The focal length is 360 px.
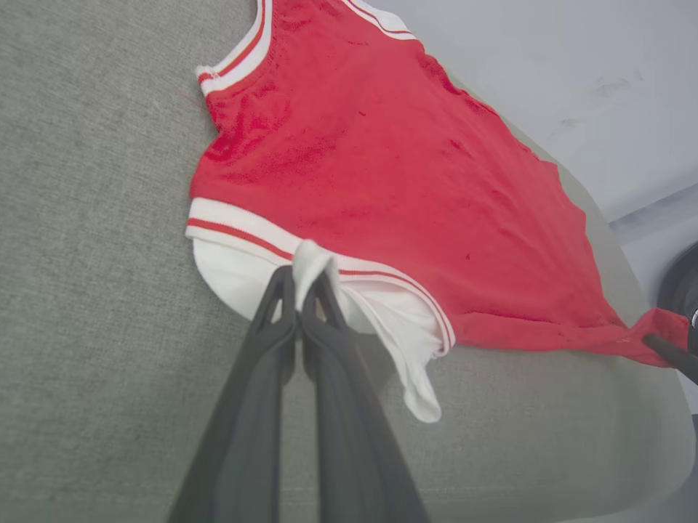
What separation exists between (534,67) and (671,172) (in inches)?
23.79

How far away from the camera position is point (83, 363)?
12.0 centimetres

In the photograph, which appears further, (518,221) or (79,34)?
(518,221)

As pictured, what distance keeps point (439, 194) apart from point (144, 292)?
22.1cm

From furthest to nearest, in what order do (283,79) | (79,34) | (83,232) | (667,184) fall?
(667,184)
(283,79)
(79,34)
(83,232)

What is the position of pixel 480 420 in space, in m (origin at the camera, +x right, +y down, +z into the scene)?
(0.092, 0.112, 0.260)

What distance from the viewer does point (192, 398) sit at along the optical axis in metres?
0.142

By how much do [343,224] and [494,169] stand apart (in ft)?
0.725

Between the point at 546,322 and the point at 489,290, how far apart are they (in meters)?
0.080

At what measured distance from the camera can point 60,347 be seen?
4.61 inches

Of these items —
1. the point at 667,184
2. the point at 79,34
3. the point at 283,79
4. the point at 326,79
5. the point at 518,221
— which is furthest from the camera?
the point at 667,184

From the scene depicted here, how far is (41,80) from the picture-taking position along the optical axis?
13.3 centimetres

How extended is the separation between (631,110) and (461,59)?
1.423ft

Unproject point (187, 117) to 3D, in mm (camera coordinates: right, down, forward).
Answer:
(-82, -74, 171)

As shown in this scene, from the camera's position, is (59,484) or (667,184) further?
(667,184)

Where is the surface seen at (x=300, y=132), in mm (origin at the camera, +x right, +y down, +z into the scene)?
(-29, -78, 210)

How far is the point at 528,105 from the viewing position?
2.594ft

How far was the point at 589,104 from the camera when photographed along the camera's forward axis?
79.5 centimetres

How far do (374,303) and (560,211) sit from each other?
1.190 ft

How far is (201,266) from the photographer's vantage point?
15.3cm

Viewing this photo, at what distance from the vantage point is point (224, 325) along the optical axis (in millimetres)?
156

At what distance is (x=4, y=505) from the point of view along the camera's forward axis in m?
0.096
